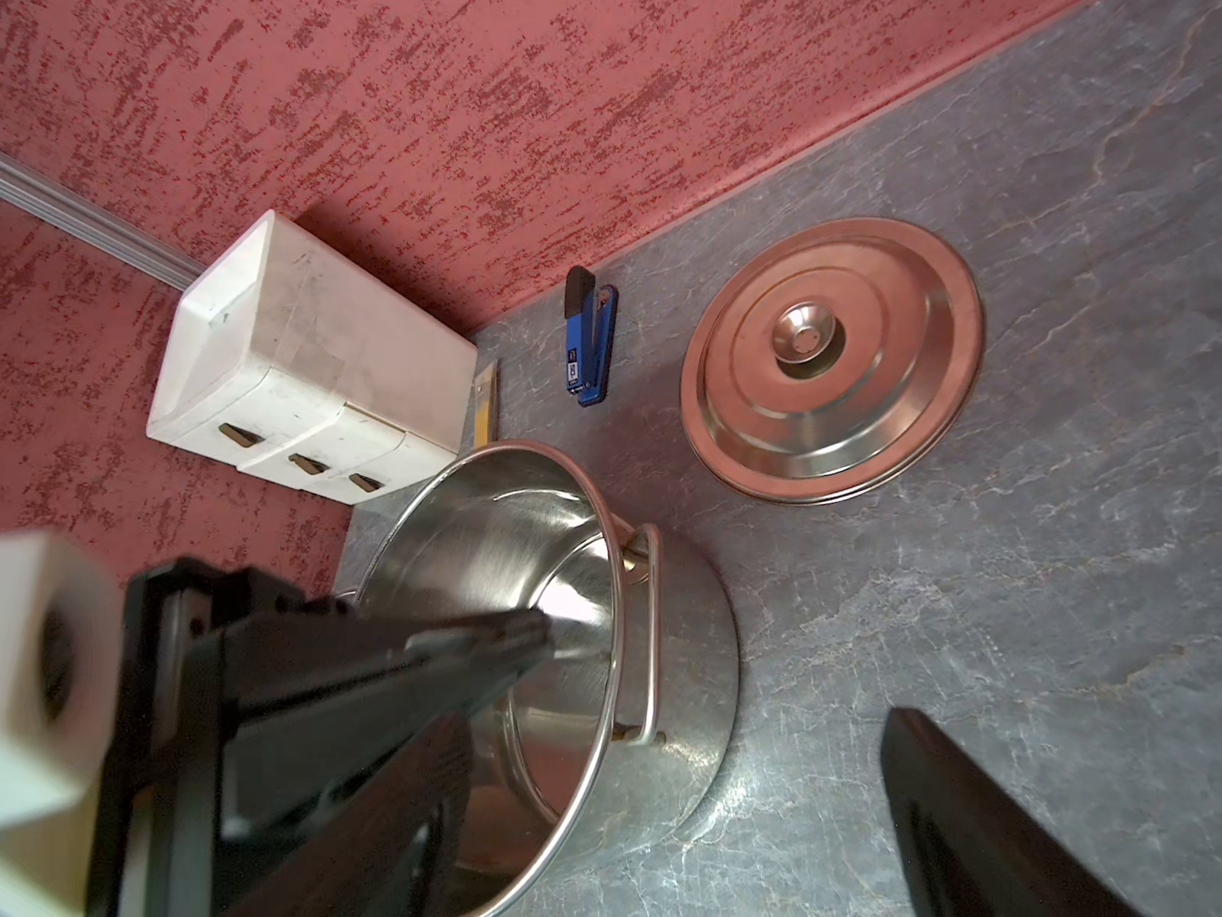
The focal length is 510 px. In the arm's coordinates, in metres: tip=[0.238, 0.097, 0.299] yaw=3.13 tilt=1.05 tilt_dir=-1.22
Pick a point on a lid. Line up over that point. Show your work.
Lid: pixel (838, 338)
Spot straight below the gripper: (927, 742)
Error right in the image ~ -0.005 m
Error up in the image ~ 0.274 m
Image right, in the arm's axes = (cos(yaw), sin(yaw)) = (cos(3.13), sin(3.13)) = (-1.000, 0.012)
Image up, in the arm's axes = (-sin(yaw), cos(yaw)) = (-0.012, -1.000)
Move = error right * image right + error up * image up = -0.005 * (-1.000, 0.012) + 0.274 * (-0.012, -1.000) = (0.002, -0.274) m
Goal = tip + move = (0.238, 0.097) + (0.002, -0.274) = (0.240, -0.177) m
Distance to move = sqrt(0.002**2 + (-0.274)**2) = 0.274 m
Lined up before the move (within 0.02 m)? 0.274 >= 0.02, so no
